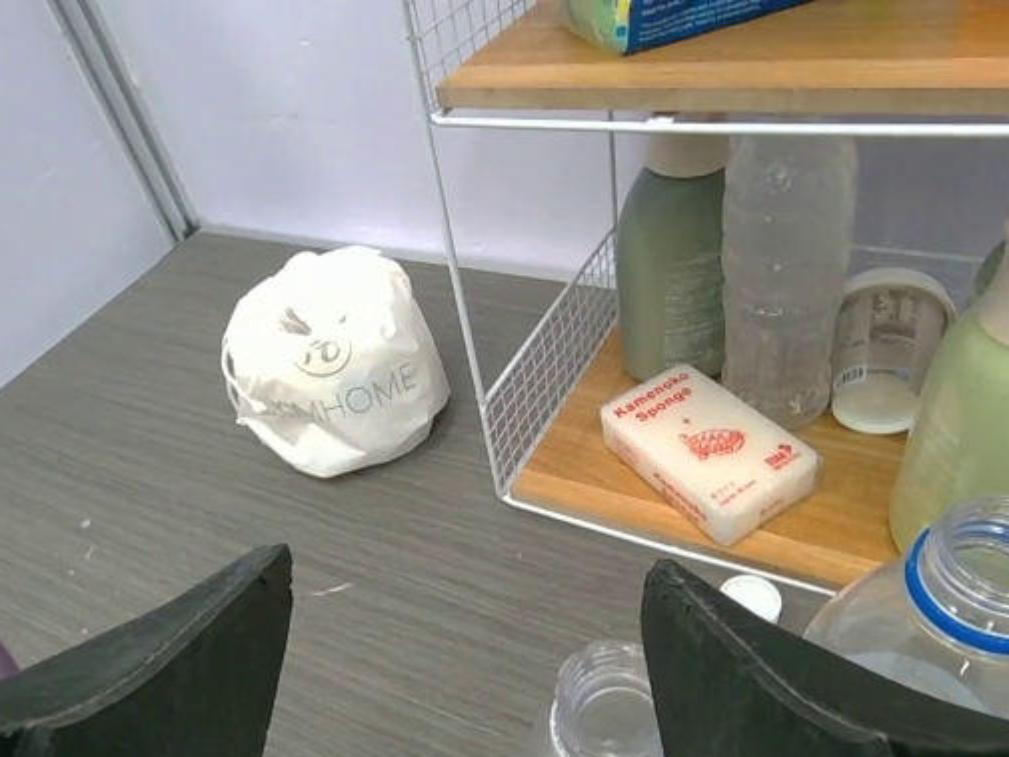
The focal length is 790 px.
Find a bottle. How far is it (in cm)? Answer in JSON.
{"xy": [790, 184], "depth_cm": 36.5}
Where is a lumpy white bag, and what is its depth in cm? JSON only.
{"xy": [328, 358], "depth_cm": 46.4}
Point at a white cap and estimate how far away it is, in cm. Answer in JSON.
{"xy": [676, 154], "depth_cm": 40.9}
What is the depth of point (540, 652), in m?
0.41
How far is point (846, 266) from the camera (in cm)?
40.0
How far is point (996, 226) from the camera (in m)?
0.48
